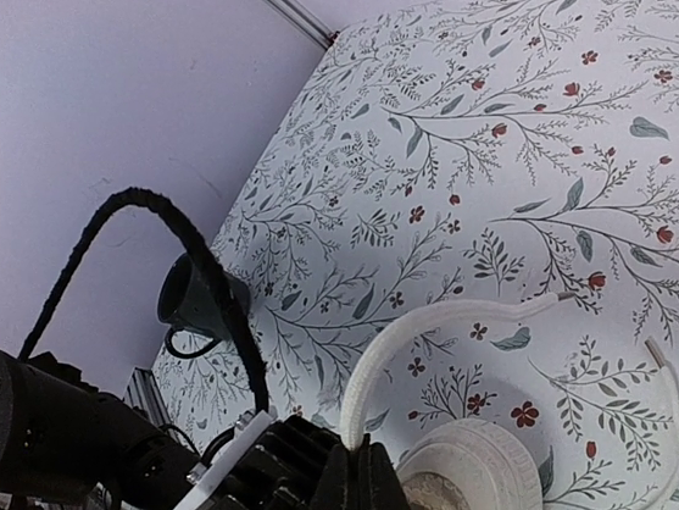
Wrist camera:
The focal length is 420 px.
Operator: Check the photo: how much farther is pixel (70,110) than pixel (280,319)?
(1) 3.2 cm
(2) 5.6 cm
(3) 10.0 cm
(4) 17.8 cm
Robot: 3
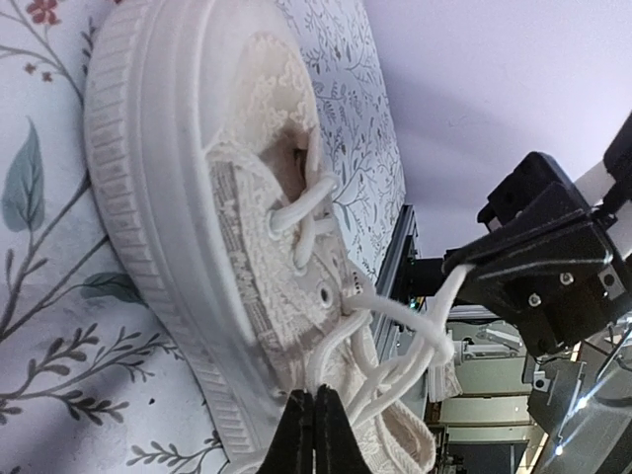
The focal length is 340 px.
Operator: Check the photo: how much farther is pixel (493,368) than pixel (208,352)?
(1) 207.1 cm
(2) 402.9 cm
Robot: 2
